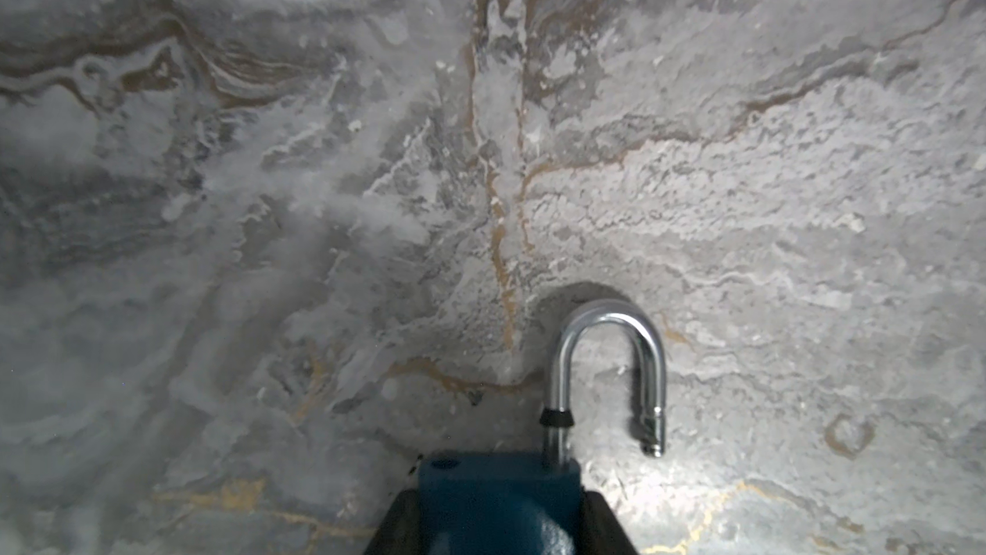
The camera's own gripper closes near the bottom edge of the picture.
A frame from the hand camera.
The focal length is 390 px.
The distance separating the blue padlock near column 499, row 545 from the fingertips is 10 mm.
